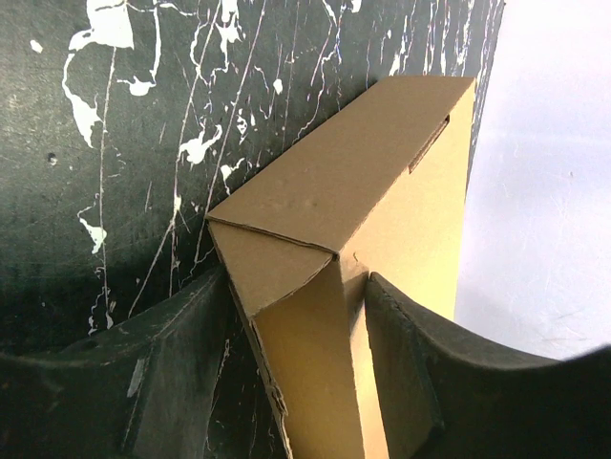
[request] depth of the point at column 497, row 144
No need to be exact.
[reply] It's roughly 68cm from the lens.
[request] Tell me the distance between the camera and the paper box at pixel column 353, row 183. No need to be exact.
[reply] Around 15cm.
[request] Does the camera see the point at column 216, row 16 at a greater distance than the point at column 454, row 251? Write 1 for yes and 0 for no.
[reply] 0
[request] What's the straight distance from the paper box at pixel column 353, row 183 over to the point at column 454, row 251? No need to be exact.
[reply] Just about 16cm.
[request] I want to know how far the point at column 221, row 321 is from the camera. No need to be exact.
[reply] About 14cm from the camera.
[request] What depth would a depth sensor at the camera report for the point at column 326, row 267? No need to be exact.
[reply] Maybe 12cm.
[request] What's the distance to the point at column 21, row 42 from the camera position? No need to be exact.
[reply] It's 9cm away.
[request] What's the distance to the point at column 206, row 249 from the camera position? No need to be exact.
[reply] It's about 15cm away.
